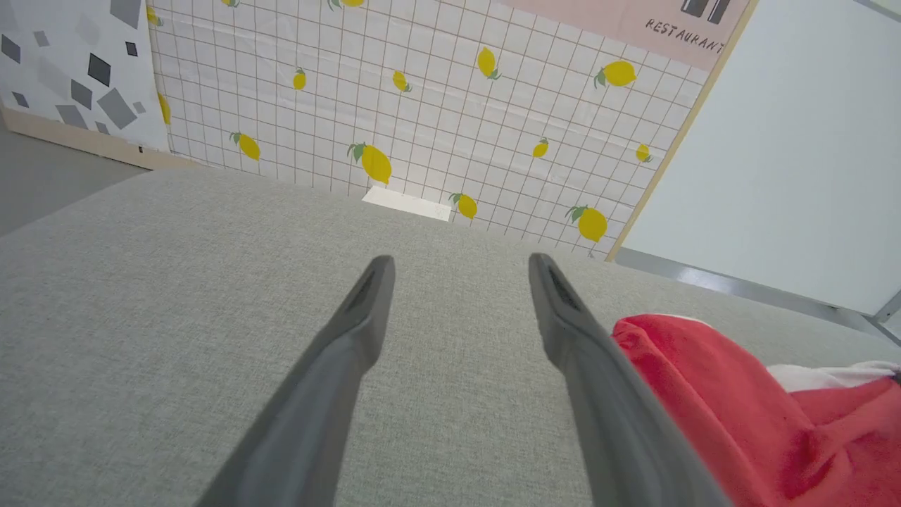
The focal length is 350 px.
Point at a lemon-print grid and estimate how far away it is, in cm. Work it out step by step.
Location: (458, 131)
Endpoints: (151, 34), (662, 157)
Size in the image = sqrt((662 - 151)^2 + (157 - 34)^2) = 526 px
Physical size: about 120.7 cm
Depth = focal length * physical size / size in the image = 350 * 120.7 / 526 = 80.3 cm
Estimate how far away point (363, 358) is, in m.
0.08
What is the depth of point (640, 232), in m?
1.08
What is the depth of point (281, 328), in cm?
21.8
